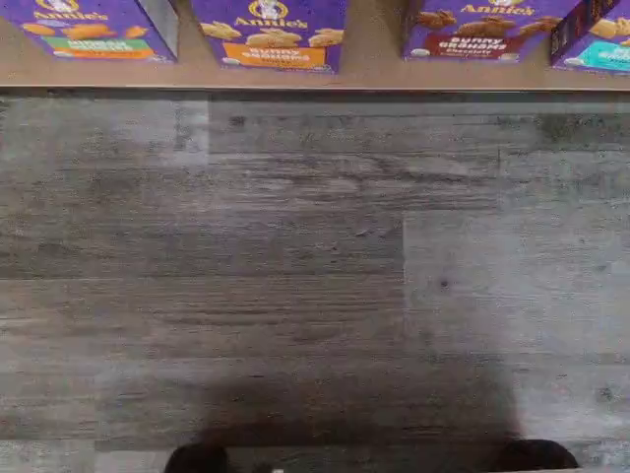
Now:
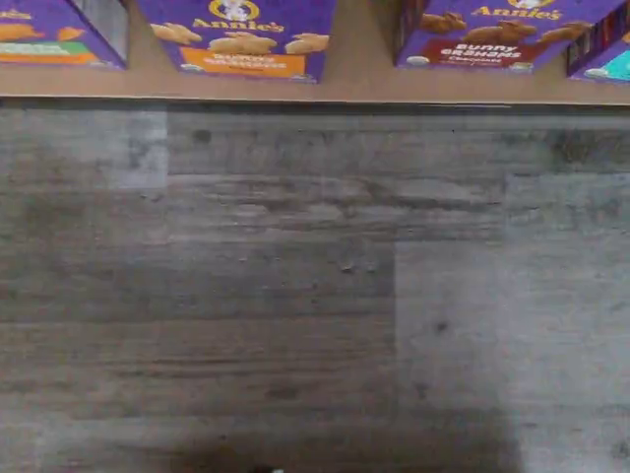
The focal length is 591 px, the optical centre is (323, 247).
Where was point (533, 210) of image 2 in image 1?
[524, 183]
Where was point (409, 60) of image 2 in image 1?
[413, 52]
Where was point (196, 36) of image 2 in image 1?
[236, 33]
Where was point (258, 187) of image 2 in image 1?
[285, 164]
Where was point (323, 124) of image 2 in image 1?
[341, 110]
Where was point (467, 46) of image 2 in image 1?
[459, 40]
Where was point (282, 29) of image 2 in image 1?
[306, 25]
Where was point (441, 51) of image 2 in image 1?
[439, 44]
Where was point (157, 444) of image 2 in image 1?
[199, 381]
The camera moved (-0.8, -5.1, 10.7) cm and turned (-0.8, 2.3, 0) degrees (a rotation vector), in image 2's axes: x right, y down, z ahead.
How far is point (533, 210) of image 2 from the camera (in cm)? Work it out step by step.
Match in image 1: (524, 183)
Lens distortion: small
With the camera's turn undone = (524, 183) rotated by (0.8, -2.3, 0) degrees = (498, 176)
Shift in x = 498 - 533 = -35 px
Pixels from centre = 498 - 323 = 175 px
Depth = (focal length · move right - pixels from centre · move ahead) / shift = (591 · (-0.8) - 175 · 10.7) / (-35) = (-472.8 - 1872.5) / (-35) = -2345.3 / (-35) = 67.0 cm
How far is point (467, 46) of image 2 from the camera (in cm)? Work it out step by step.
Match in image 1: (459, 40)
Lens distortion: small
With the camera's turn undone = (459, 40) rotated by (0.8, -2.3, 0) degrees = (435, 32)
Shift in x = 435 - 467 = -32 px
Pixels from centre = 435 - 323 = 112 px
Depth = (focal length · move right - pixels from centre · move ahead) / shift = (591 · (-0.8) - 112 · 10.7) / (-32) = (-472.8 - 1198.4) / (-32) = -1671.2 / (-32) = 52.2 cm
